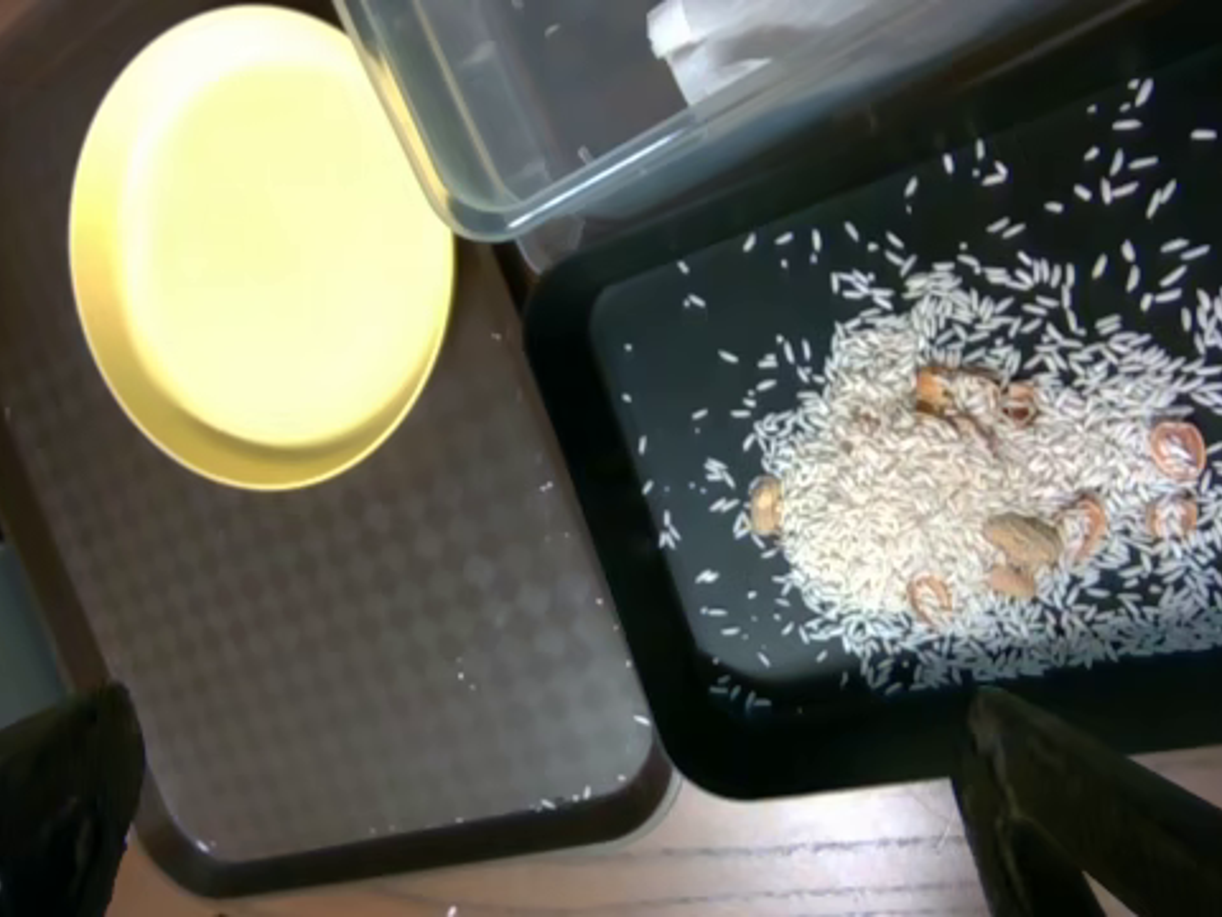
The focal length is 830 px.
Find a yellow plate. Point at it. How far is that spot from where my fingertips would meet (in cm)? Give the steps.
Where the fingertips would meet: at (535, 759), depth ≈ 9.5 cm
Yellow plate: at (258, 238), depth ≈ 34.1 cm
Ahead = object depth − fingertip depth = 34.1 − 9.5 = 24.6 cm
Right of the fingertips ≈ -11.5 cm
Down from the fingertips ≈ -12.5 cm
Total distance = √(ahead² + right² + down²) = √(24.6² + (-11.5)² + (-12.5)²) = 29.9 cm
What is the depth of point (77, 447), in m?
0.40
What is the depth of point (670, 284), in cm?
28.6
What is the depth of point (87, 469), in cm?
40.1
